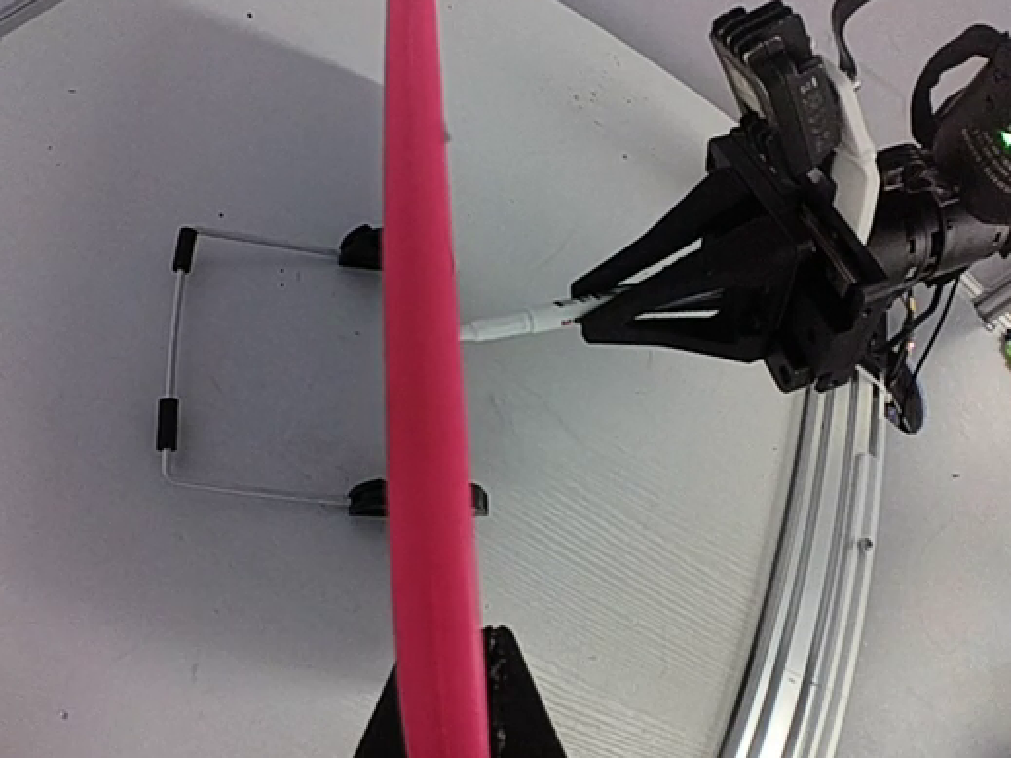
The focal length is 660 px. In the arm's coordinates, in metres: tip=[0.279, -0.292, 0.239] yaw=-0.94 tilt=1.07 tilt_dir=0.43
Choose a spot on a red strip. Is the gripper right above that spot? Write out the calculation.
Red strip: pixel (429, 466)
Spot straight below the gripper: (299, 682)
Gap right in the picture ≈ -0.020 m (as if seen from straight overhead; perspective puts the point's pixel right of the landing spot)
Gap up in the picture ≈ 0.013 m
Picture right, in the arm's axes = (cos(yaw), sin(yaw)) = (cos(-0.94), sin(-0.94)) = (0.590, -0.808)
Picture up, in the arm's axes = (-sin(yaw), cos(yaw)) = (0.808, 0.590)
Move = gap right · picture right + gap up · picture up = -0.020 · (0.590, -0.808) + 0.013 · (0.808, 0.590) = (-0.001, 0.024) m
Goal = tip + move = (0.279, -0.292) + (-0.001, 0.024) = (0.278, -0.268) m
Distance to move = √((-0.001)² + 0.024²) = 0.024 m
Lined up (within 0.02 m)? 0.024 ≥ 0.02, so no
